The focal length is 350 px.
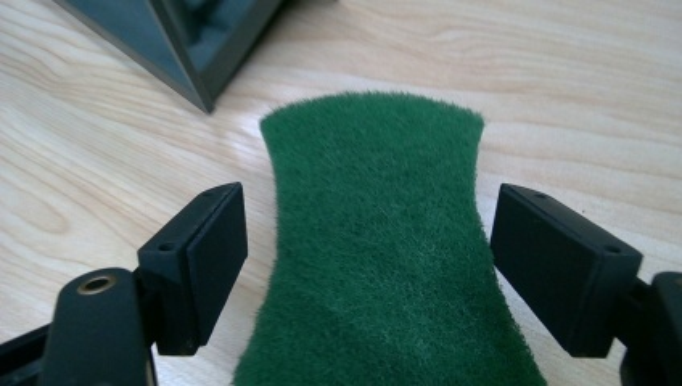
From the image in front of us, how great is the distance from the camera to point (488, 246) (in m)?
0.086

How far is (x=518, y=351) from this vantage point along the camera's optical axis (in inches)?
2.97

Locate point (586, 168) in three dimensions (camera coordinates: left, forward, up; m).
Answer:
(-0.098, 0.137, 0.010)

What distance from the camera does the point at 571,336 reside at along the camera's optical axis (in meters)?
0.071

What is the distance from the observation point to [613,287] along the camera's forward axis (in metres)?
0.066

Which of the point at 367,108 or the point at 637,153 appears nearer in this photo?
the point at 367,108

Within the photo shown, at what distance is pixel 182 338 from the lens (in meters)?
0.069

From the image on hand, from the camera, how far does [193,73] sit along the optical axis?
0.435 feet

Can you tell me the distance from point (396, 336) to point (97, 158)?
5.53 inches

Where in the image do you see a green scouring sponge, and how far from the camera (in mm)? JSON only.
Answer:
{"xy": [378, 266], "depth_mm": 94}

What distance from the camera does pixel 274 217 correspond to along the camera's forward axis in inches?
5.24

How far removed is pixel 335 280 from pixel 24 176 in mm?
142

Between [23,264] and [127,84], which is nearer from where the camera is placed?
[23,264]

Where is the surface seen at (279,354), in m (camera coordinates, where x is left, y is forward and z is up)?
(0.014, 0.083, -0.038)

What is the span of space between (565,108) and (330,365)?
143 millimetres

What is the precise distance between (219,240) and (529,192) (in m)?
0.080

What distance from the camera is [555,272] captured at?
76 mm

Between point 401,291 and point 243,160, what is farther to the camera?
point 243,160
